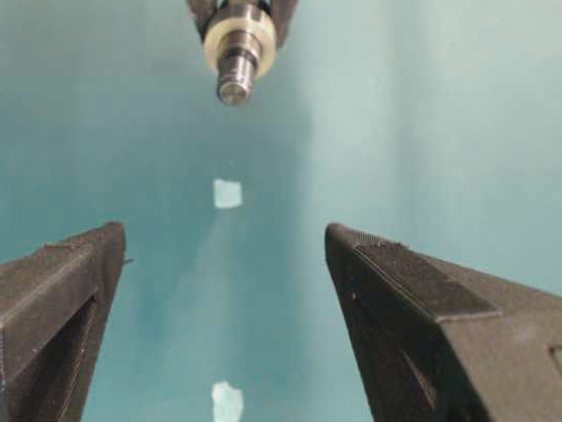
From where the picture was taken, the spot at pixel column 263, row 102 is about 28.0 cm away.
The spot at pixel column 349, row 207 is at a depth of 26.5 cm.
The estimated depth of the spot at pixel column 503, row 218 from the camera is 27.1 cm.
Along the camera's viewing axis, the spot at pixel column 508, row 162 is 27.9 cm out.
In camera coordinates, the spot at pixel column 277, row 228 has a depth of 26.1 cm.
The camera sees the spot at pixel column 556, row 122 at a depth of 28.6 cm.
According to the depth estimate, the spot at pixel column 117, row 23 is 28.6 cm from the camera.
